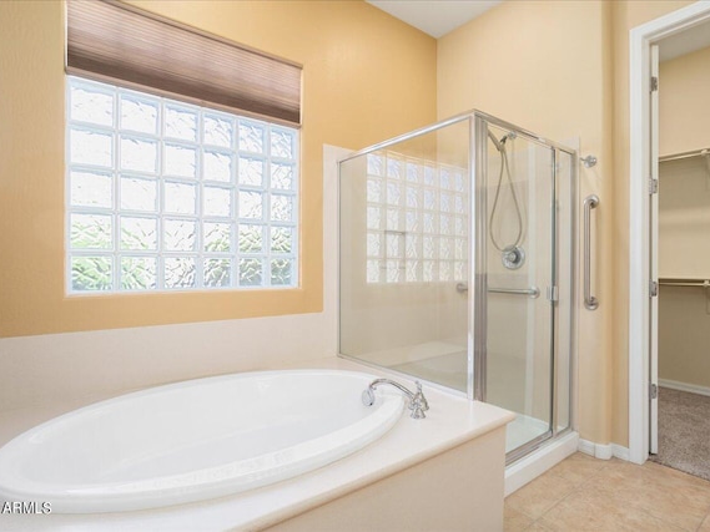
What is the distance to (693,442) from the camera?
2234mm

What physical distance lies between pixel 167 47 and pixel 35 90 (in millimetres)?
595

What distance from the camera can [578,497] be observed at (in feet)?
5.70

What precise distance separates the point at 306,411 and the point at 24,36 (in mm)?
1994

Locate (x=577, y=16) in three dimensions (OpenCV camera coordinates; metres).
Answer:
(1.28, -1.44, 2.20)

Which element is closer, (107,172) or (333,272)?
(107,172)

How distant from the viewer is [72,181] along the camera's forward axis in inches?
67.9

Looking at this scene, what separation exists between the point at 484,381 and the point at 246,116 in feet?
6.04

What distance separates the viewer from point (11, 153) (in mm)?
1538

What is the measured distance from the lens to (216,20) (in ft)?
6.55

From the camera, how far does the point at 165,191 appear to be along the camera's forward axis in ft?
6.36

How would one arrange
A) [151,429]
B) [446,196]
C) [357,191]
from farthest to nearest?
[357,191] → [446,196] → [151,429]

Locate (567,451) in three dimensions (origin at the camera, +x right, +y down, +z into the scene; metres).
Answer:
(1.17, 1.03, 2.11)

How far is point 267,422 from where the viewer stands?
6.05 feet

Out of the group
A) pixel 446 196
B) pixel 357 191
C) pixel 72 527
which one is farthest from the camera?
pixel 357 191

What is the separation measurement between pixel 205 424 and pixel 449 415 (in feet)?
3.47

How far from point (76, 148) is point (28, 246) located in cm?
47

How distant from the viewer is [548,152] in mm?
2118

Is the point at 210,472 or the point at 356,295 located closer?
the point at 210,472

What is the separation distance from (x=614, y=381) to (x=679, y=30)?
6.10 feet

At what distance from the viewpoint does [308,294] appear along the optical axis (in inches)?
92.6

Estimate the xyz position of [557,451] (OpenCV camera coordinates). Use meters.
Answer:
(1.08, 0.99, 2.04)

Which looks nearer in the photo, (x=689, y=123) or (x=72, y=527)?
(x=72, y=527)
